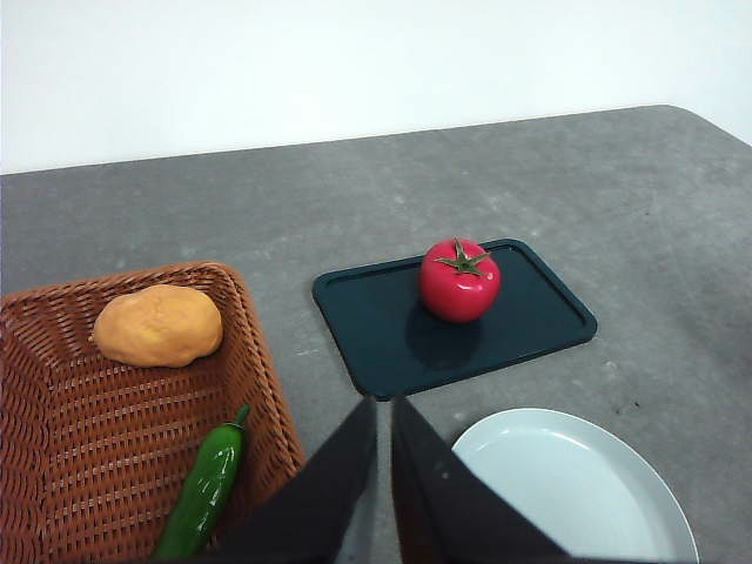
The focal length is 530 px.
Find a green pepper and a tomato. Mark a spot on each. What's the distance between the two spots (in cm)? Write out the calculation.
Green pepper: pixel (202, 495), depth ≈ 34.3 cm
Tomato: pixel (458, 281), depth ≈ 49.7 cm
Gap across the image ≈ 23.1 cm
Depth gap = 49.7 − 34.3 = 15.4 cm
Distance = √(gap across the image² + depth gap²) = √(23.1² + 15.4²) = 27.8 cm
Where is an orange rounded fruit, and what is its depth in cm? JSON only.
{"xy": [159, 326], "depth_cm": 40.5}
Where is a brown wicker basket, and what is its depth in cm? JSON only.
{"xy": [71, 436], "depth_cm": 39.5}
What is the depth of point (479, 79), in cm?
84.0
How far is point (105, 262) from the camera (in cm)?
54.5
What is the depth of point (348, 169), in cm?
73.8
